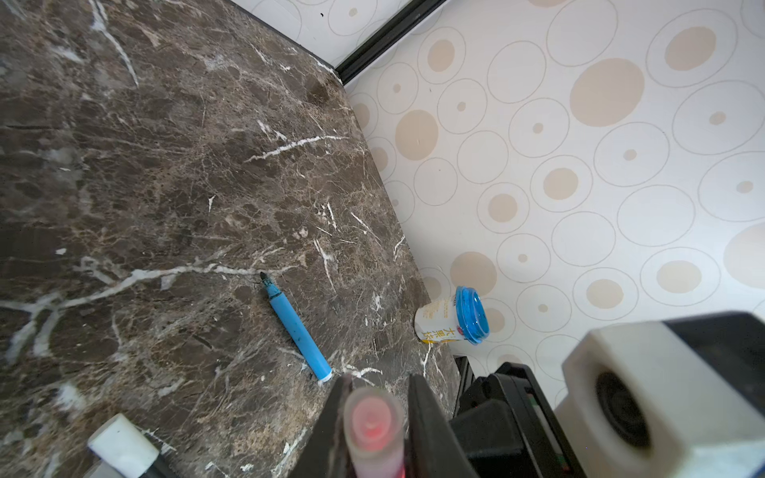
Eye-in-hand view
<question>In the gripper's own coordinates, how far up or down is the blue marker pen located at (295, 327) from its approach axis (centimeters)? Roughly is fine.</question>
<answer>10 down</answer>
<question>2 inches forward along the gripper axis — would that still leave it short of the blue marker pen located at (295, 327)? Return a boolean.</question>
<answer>true</answer>
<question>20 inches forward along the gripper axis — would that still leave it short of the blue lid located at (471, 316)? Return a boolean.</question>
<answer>false</answer>
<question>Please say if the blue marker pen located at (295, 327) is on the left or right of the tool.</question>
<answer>left</answer>
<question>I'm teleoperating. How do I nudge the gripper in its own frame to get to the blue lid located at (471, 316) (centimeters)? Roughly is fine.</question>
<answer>15 to the right / 22 down / 28 forward</answer>
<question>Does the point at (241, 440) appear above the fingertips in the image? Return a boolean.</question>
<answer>false</answer>
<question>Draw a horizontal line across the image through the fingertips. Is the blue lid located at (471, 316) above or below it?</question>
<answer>above</answer>
